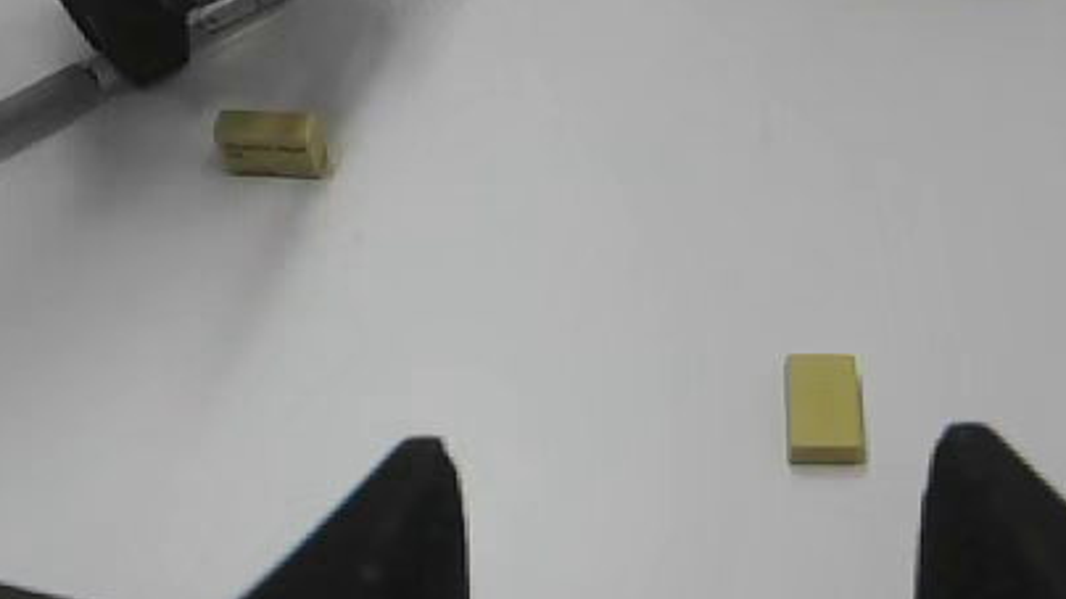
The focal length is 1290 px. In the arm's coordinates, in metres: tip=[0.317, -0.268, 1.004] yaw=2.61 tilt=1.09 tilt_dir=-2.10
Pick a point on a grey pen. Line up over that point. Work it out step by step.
Grey pen: pixel (83, 85)
Going straight down, the gripper lands: below the picture
Gap right in the picture ≈ -0.207 m
Gap up in the picture ≈ 0.277 m
Picture right, in the arm's axes = (cos(yaw), sin(yaw)) = (cos(2.61), sin(2.61)) = (-0.862, 0.507)
Picture up, in the arm's axes = (-sin(yaw), cos(yaw)) = (-0.507, -0.862)
Move = gap right * picture right + gap up * picture up = -0.207 * (-0.862, 0.507) + 0.277 * (-0.507, -0.862) = (0.038, -0.344) m
New position = tip + move = (0.317, -0.268) + (0.038, -0.344) = (0.355, -0.612) m
Length of the move = sqrt(0.038^2 + (-0.344)^2) = 0.346 m
Already lined up (within 0.02 m)? 0.346 >= 0.02, so no
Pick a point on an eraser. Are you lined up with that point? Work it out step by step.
Eraser: pixel (827, 418)
Going straight down, the gripper lands: below the picture
Gap right in the picture ≈ 0.041 m
Gap up in the picture ≈ 0.141 m
Picture right, in the arm's axes = (cos(yaw), sin(yaw)) = (cos(2.61), sin(2.61)) = (-0.862, 0.507)
Picture up, in the arm's axes = (-sin(yaw), cos(yaw)) = (-0.507, -0.862)
Move = gap right * picture right + gap up * picture up = 0.041 * (-0.862, 0.507) + 0.141 * (-0.507, -0.862) = (-0.107, -0.101) m
New position = tip + move = (0.317, -0.268) + (-0.107, -0.101) = (0.210, -0.369) m
Length of the move = sqrt((-0.107)^2 + (-0.101)^2) = 0.147 m
Lined up (within 0.02 m)? 0.147 >= 0.02, so no
